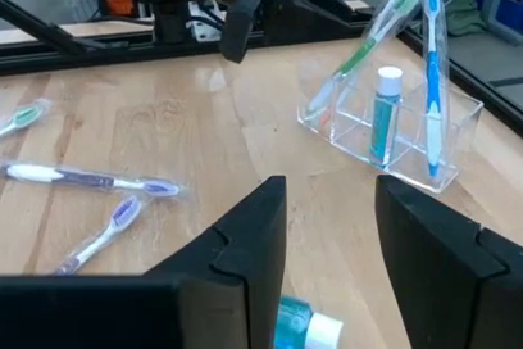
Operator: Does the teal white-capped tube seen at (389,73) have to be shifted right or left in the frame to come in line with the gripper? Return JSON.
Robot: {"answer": "left"}
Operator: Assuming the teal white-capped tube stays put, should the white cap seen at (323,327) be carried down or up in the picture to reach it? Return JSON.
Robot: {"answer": "up"}
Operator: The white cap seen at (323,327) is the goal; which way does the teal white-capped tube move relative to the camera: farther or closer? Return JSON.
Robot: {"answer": "closer"}
